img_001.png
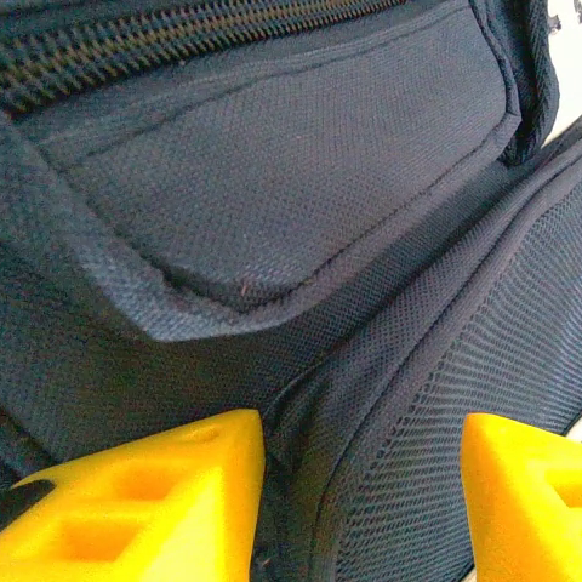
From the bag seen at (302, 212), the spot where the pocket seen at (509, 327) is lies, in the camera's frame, 51 millimeters right, 24 millimeters down and 42 millimeters forward.
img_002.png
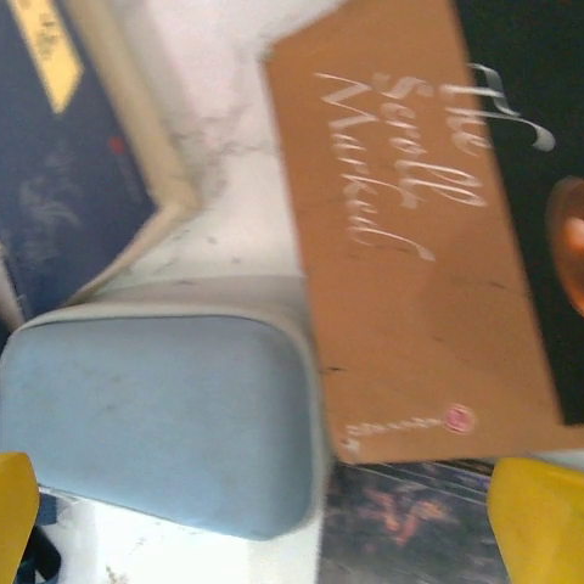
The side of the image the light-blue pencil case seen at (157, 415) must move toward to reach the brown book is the right.
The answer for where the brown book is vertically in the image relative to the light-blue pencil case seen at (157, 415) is up.
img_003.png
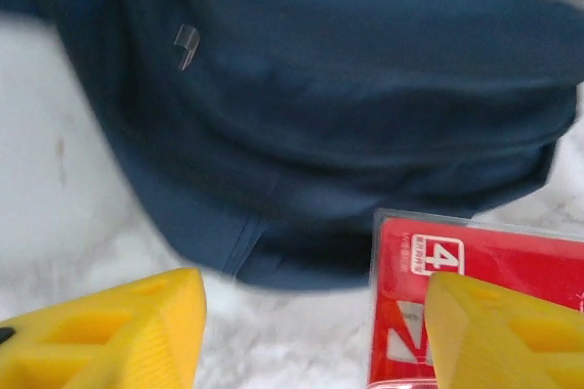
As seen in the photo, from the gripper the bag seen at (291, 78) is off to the left.
